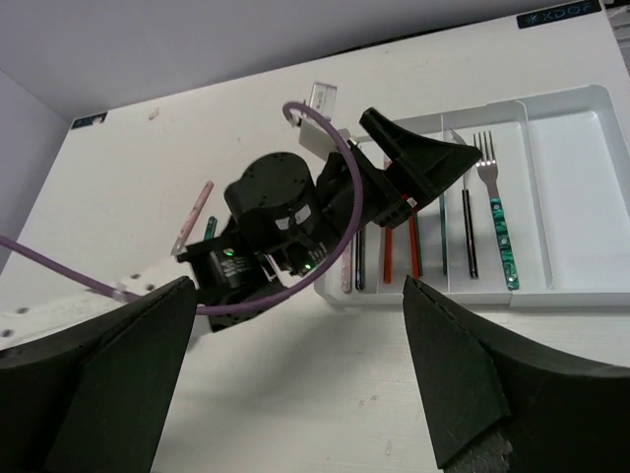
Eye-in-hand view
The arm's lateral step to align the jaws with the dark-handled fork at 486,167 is 23.0 cm to the right.
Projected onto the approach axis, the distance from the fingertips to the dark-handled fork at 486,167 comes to 31.6 cm.
